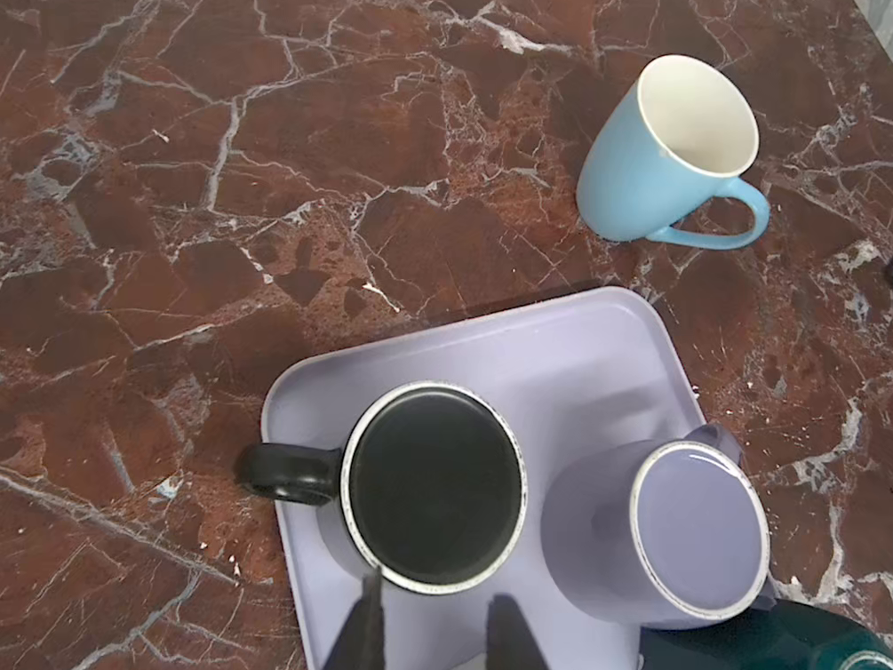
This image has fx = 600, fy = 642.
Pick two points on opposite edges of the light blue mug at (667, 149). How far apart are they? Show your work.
Actual size ≈ 9.6 cm
Edges: (593, 143), (754, 157)
Apparent size = √((754 - 593)² + (157 - 143)²) = 162 px
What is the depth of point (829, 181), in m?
0.531
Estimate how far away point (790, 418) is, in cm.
42.6
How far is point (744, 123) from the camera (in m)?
0.376
